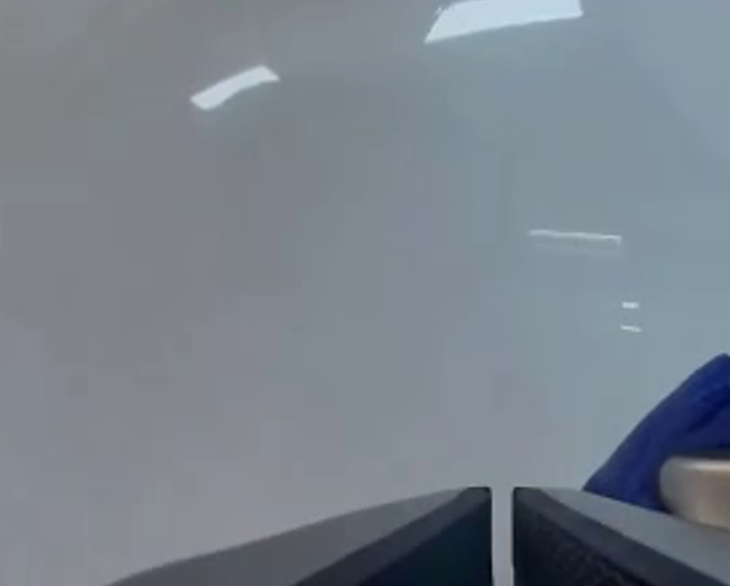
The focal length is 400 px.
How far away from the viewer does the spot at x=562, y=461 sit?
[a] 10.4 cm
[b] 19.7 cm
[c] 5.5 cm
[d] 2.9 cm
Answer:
b
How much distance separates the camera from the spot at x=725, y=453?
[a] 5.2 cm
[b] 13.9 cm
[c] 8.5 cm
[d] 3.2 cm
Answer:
c
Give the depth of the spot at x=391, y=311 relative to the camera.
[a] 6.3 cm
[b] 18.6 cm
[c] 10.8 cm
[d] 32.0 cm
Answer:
b
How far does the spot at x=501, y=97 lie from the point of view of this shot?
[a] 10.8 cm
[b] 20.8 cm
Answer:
b
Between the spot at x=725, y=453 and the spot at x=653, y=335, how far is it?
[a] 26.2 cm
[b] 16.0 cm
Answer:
b
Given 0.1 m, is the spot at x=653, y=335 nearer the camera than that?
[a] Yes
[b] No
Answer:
b
